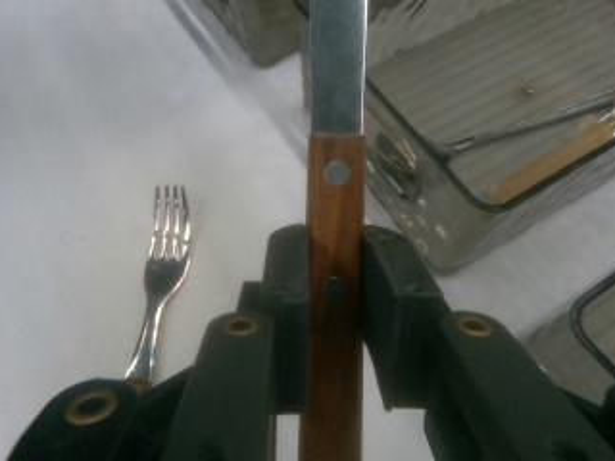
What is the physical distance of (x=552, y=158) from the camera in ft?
0.814

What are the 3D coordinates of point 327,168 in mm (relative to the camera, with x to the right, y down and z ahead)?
(4, -13, 85)

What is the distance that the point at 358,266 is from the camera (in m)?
0.086

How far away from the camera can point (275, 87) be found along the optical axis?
0.290 m

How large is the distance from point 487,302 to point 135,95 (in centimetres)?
26.3

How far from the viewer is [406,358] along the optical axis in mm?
71

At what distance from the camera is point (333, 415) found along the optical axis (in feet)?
0.283

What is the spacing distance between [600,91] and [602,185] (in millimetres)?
73

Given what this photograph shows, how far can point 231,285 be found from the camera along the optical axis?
0.745ft

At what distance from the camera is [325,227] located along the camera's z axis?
85 mm

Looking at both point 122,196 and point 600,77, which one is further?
point 600,77

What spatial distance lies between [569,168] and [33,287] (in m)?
0.270

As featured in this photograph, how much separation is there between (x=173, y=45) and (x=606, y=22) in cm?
31.5

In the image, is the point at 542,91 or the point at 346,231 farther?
the point at 542,91

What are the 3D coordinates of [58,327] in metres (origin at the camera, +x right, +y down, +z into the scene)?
(-0.134, 0.052, 0.220)

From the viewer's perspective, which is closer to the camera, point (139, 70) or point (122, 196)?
point (122, 196)

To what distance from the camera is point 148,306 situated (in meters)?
0.221
